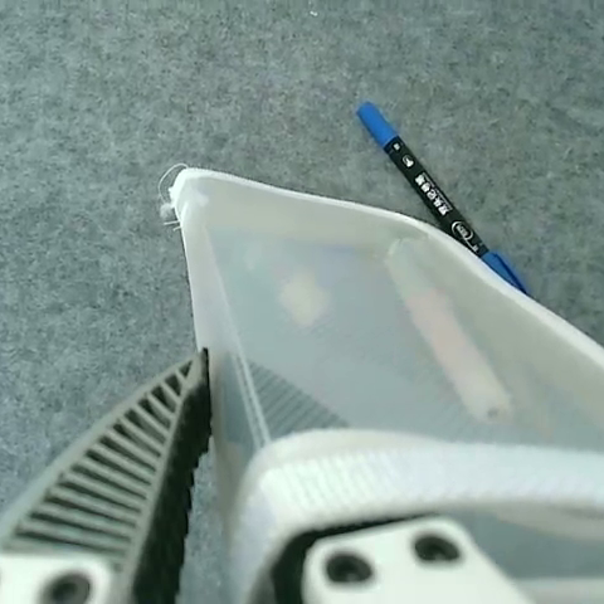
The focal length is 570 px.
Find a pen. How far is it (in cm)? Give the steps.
Pixel: (434, 194)
Edges: (359, 107), (500, 276)
Size in the image = sqrt((500 - 359)**2 + (276 - 107)**2) = 220 px
Real size ~ 11.8 cm
Distance from the camera = focal length * real size / size in the image = 570 * 11.8 / 220 = 30.6 cm
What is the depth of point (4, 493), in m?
0.273
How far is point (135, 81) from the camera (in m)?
0.320
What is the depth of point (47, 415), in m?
0.281
